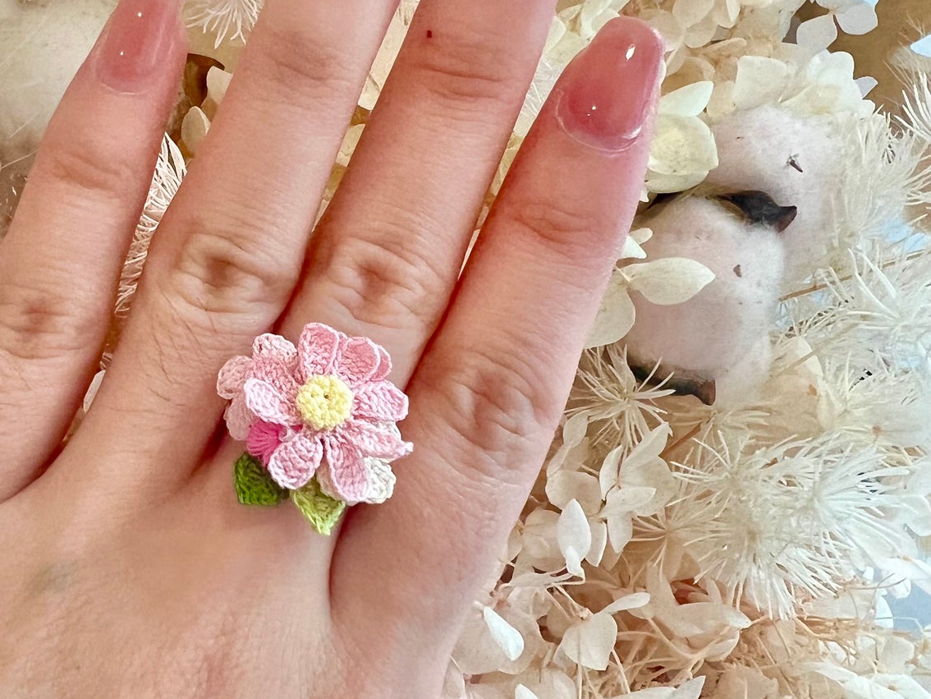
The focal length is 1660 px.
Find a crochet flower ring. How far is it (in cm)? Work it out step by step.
Position in the image: (314, 422)
Endpoints: (280, 335), (335, 525)
Size in the image = sqrt((335 - 280)**2 + (525 - 335)**2) = 198 px
Real size ~ 2.4 cm
Depth = focal length * real size / size in the image = 1660 * 2.4 / 198 = 20.1 cm
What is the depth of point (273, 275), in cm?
22.1
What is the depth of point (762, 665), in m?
0.252
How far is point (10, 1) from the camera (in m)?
0.235
